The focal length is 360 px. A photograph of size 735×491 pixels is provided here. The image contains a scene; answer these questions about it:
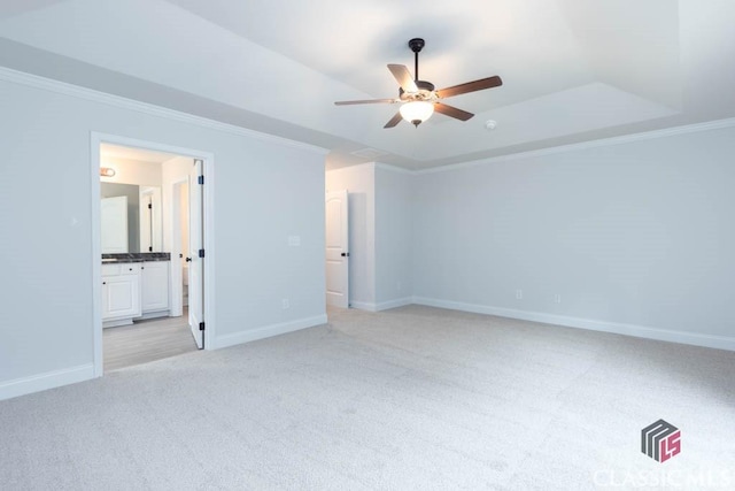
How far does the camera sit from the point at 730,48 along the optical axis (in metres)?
2.54

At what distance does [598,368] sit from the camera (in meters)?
3.39

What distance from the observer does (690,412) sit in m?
2.52

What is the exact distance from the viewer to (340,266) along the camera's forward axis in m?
6.32

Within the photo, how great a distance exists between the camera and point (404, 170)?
655 centimetres

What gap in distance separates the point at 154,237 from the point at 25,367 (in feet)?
10.9

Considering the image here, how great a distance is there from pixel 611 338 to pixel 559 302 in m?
0.84

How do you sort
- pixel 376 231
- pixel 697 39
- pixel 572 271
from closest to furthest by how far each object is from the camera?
pixel 697 39
pixel 572 271
pixel 376 231

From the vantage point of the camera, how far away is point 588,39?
9.61 feet

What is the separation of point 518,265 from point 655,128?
92.7 inches

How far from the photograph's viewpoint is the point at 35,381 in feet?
9.41

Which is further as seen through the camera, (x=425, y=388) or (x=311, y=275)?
(x=311, y=275)

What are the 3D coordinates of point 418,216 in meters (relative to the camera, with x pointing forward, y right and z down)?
(6.72, 0.95, -0.53)

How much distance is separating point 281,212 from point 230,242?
80cm

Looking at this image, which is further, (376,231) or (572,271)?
(376,231)

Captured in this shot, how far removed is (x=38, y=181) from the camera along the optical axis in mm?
2902

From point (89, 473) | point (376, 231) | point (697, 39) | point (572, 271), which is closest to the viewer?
point (89, 473)

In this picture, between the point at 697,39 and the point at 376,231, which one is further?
the point at 376,231

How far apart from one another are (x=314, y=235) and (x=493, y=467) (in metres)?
3.70

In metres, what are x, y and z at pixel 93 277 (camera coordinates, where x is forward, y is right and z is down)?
(3.17, -2.40, 0.28)

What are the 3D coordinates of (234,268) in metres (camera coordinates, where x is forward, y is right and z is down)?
(4.18, -1.53, 0.26)

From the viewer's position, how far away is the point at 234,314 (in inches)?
164

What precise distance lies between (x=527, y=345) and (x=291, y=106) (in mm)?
3699
